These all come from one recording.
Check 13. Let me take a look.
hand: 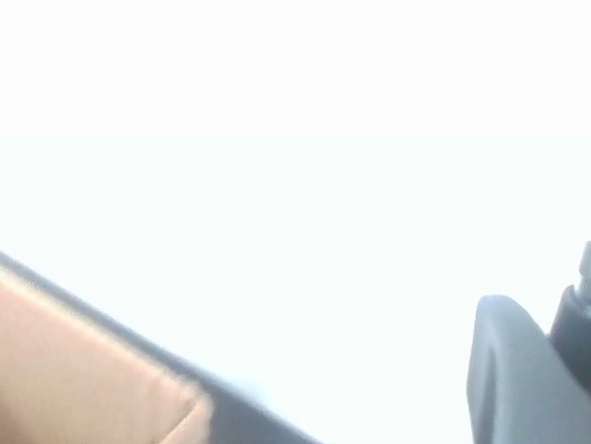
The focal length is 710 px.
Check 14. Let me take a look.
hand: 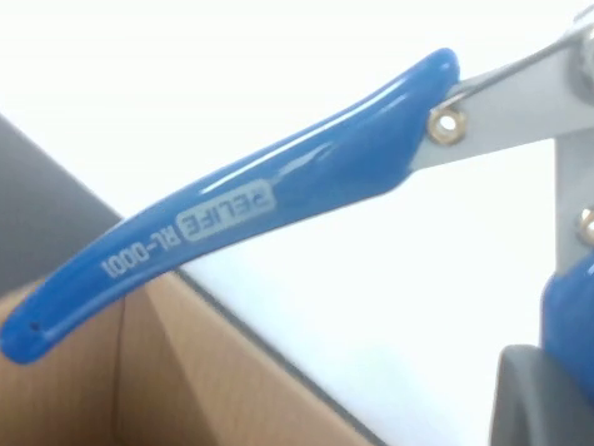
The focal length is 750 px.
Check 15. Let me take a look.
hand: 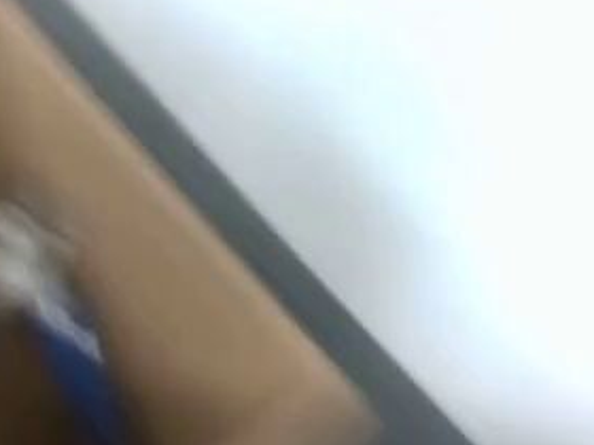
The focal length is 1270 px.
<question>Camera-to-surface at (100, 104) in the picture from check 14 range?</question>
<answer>51.4 centimetres</answer>
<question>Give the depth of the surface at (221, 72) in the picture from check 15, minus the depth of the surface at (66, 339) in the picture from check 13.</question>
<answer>23.8 centimetres</answer>
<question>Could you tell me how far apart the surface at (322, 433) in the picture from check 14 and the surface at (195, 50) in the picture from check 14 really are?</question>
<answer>25.3 centimetres</answer>
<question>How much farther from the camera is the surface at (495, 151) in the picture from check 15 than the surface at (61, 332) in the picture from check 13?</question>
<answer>15.5 centimetres</answer>
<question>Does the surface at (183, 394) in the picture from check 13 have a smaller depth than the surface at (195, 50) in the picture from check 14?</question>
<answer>Yes</answer>
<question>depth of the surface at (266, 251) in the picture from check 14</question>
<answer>45.7 centimetres</answer>
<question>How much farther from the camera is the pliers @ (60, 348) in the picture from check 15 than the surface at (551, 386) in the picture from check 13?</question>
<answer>35.8 centimetres</answer>
